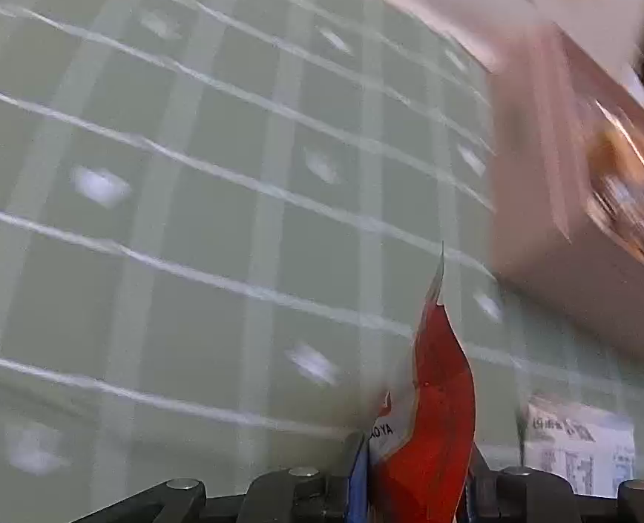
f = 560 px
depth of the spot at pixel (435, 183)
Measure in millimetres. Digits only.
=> 301
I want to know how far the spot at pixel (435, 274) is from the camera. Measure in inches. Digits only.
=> 10.5
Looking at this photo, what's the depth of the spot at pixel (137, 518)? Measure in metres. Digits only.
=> 0.082
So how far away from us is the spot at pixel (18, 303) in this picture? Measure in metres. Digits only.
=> 0.163
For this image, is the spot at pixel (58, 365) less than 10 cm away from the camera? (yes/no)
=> no
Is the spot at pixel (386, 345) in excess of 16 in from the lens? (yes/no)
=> no
